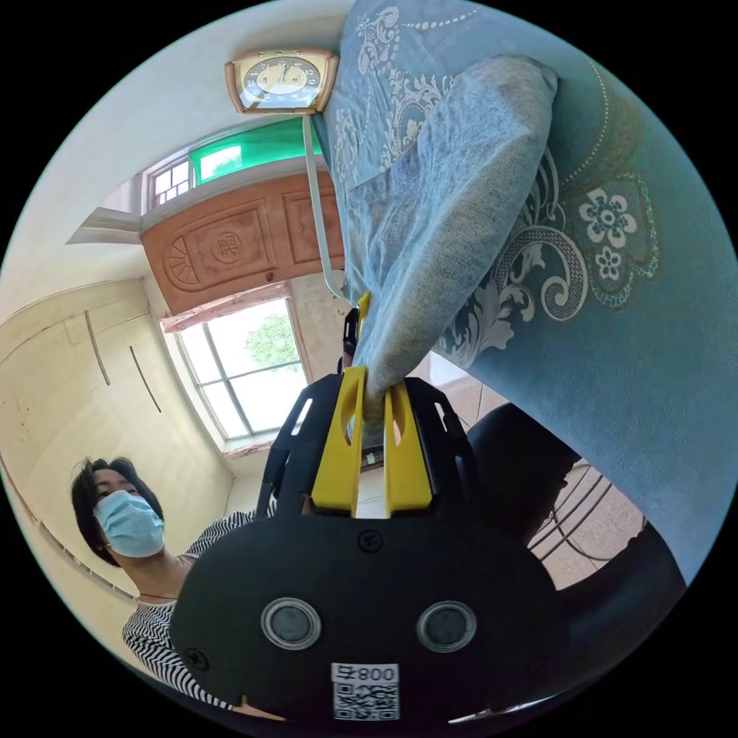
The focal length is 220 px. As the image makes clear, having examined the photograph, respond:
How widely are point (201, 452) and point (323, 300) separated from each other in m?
3.49

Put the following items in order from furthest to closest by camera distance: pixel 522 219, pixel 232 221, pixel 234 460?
pixel 234 460, pixel 232 221, pixel 522 219

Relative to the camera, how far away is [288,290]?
9.062ft

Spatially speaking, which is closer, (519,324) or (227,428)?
(519,324)

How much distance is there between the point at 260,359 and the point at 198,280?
6.023ft

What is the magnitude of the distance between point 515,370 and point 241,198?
2403mm

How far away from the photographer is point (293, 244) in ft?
5.94

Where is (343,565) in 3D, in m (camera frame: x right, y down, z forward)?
(-0.006, 0.045, 0.039)

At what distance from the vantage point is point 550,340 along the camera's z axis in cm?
14.3

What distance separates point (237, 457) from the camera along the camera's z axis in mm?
3644

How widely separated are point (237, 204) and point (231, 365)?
103.43 inches

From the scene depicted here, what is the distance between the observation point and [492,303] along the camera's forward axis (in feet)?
0.65

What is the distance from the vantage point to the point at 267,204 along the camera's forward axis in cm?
150.8

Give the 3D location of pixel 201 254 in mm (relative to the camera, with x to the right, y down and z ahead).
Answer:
(-1655, -1178, 1564)

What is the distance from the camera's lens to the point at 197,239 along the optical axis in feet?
4.79

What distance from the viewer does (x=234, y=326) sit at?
300.3 cm

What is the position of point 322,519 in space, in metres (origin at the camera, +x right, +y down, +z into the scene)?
(-0.012, 0.038, 0.049)

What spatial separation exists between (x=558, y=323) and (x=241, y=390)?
4.23 metres

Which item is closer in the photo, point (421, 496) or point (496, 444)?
point (421, 496)

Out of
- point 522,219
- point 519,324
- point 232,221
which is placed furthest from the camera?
point 232,221

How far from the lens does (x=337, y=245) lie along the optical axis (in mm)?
1929

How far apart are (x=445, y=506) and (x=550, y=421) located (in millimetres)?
177

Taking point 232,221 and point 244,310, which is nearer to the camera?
point 232,221
